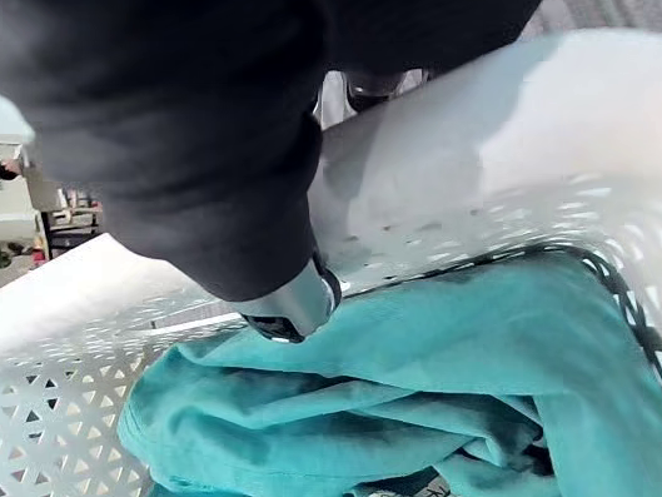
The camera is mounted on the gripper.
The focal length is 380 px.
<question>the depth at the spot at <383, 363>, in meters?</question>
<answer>about 0.133 meters</answer>
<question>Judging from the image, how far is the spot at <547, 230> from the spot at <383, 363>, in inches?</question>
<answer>about 2.6 inches</answer>
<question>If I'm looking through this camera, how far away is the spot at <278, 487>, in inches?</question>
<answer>about 6.0 inches</answer>
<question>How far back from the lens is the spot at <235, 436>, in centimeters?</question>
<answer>about 16.0 centimeters</answer>
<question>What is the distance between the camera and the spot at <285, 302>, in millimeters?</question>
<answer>about 80 millimeters</answer>
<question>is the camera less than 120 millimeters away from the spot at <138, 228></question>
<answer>yes</answer>
